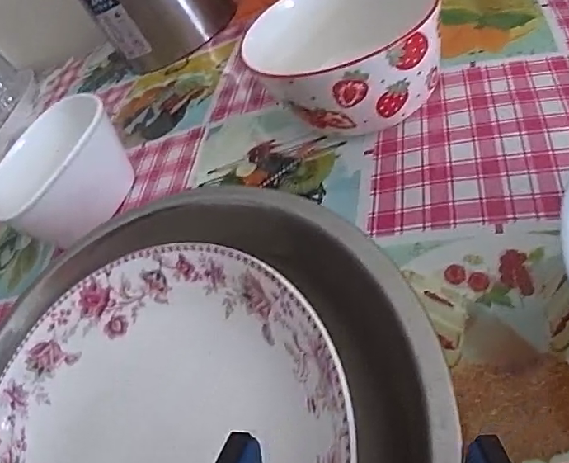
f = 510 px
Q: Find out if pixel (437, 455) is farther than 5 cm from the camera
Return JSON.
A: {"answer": true}
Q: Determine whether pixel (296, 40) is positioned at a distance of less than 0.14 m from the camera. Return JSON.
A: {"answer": false}
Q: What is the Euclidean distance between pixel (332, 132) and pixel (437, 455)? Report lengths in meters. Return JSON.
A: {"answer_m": 0.202}
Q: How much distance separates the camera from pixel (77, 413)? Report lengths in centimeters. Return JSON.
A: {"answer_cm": 20.6}
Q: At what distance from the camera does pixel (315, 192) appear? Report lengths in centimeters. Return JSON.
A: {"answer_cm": 27.2}
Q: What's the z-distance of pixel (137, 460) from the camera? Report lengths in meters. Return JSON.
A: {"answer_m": 0.185}
